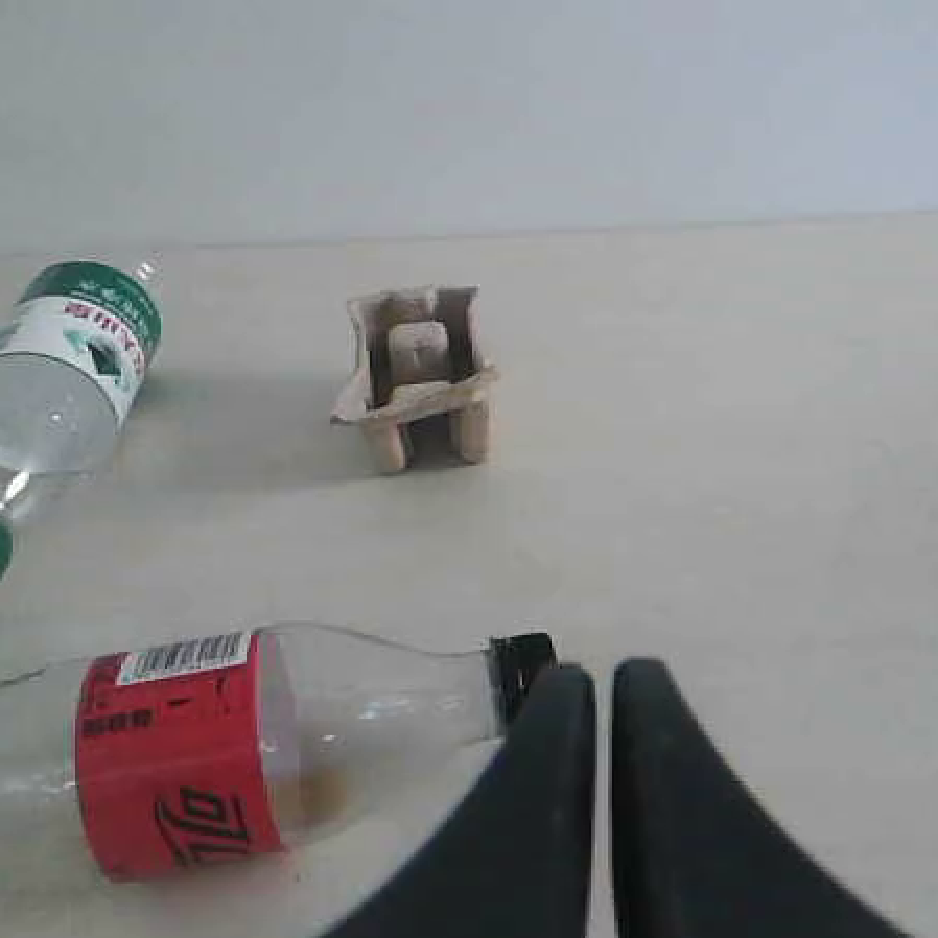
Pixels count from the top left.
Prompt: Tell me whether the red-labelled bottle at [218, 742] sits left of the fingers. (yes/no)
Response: yes

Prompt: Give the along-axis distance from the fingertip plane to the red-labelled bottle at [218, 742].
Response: roughly 13 centimeters

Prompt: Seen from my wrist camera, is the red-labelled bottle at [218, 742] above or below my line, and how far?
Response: down by 9 centimeters

